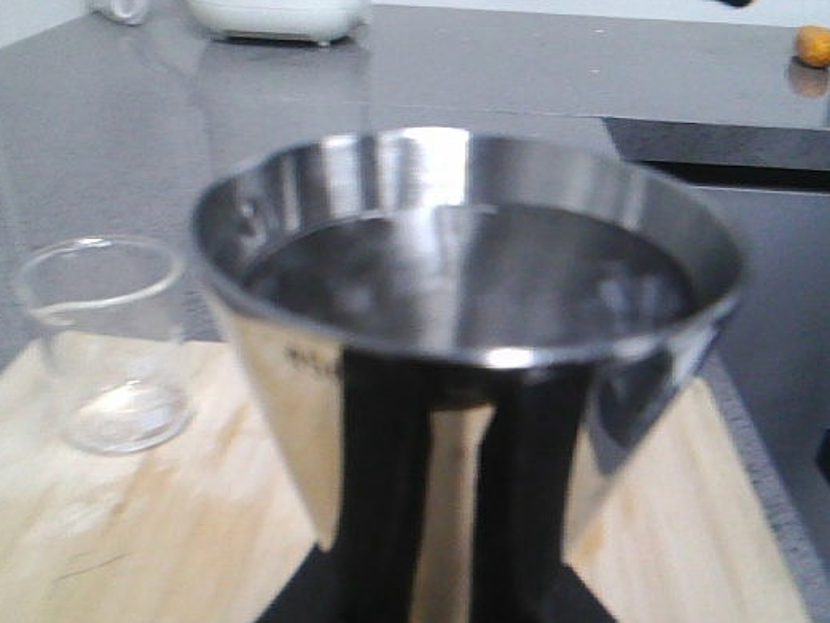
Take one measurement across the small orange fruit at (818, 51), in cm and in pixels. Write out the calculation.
Actual size: about 5.2 cm
Opposite edges: (818, 26), (818, 67)
Size in pixels = 67 - 26 = 41 px
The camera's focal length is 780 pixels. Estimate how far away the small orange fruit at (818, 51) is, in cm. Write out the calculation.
Depth = focal length * actual size / size in pixels = 780 * 5.2 / 41 = 98.9 cm
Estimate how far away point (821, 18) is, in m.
1.211
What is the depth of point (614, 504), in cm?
25.7
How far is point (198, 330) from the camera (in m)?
0.374
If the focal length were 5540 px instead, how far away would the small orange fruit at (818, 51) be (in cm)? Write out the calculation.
Depth = focal length * actual size / size in pixels = 5540 * 5.2 / 41 = 702.6 cm
